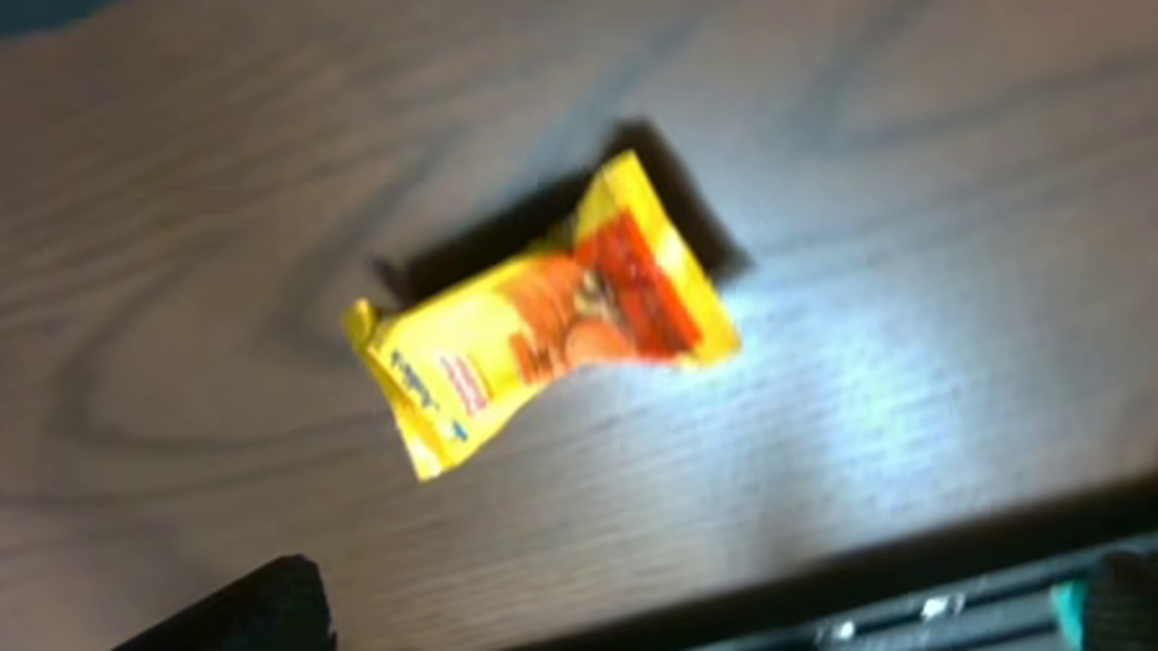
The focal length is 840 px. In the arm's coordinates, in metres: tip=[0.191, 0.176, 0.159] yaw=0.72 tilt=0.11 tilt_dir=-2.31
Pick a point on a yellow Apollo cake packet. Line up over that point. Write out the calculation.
Yellow Apollo cake packet: pixel (603, 294)
Spot straight below the gripper: (763, 183)
Gap right in the picture ≈ -0.043 m
Gap up in the picture ≈ -0.025 m
Picture right, in the arm's axes = (cos(yaw), sin(yaw)) = (cos(0.72), sin(0.72)) = (0.752, 0.659)
Picture up, in the arm's axes = (-sin(yaw), cos(yaw)) = (-0.659, 0.752)
Move = gap right × picture right + gap up × picture up = -0.043 × (0.752, 0.659) + (-0.025) × (-0.659, 0.752) = (-0.016, -0.047) m
Target = tip + move = (0.191, 0.176) + (-0.016, -0.047) = (0.175, 0.129) m
Length of the move = √((-0.016)² + (-0.047)²) = 0.050 m
Lined up before the move (within 0.02 m)? 0.050 ≥ 0.02, so no
